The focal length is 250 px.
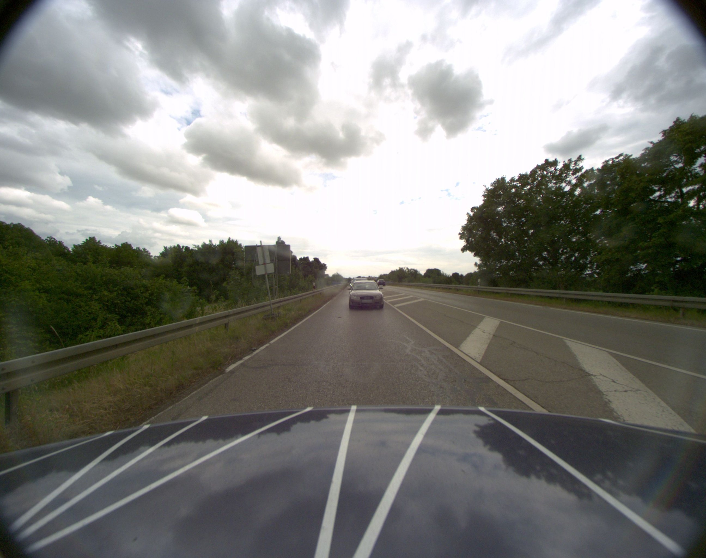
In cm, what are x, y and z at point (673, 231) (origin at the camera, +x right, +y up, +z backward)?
(1294, 203, -1004)

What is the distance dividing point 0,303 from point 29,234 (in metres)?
32.9

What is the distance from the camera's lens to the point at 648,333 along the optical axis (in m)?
6.53

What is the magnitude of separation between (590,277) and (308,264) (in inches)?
1824

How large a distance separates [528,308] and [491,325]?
5.56 meters

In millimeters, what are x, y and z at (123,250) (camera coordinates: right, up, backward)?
(-37983, 5134, -40829)

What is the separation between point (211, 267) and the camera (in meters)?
33.5

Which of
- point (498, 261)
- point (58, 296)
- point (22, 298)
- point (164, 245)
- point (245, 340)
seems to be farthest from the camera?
point (164, 245)

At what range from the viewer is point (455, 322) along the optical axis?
8705 mm

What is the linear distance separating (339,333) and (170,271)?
4846cm

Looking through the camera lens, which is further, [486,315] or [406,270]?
[406,270]

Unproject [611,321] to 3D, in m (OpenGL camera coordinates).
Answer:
(8.52, -1.30, -8.21)

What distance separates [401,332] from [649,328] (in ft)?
22.8

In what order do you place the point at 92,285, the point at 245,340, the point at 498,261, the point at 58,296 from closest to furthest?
the point at 245,340
the point at 58,296
the point at 92,285
the point at 498,261

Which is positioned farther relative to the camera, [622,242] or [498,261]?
[498,261]

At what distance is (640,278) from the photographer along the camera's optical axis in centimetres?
1180

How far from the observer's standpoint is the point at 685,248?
9.73 m

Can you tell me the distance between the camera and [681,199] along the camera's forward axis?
11894 millimetres

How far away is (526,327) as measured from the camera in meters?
7.63

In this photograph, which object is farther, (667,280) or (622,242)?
(622,242)

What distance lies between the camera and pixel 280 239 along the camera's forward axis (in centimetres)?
3258

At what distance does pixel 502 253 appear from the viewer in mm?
18332

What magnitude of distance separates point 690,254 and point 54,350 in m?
26.2
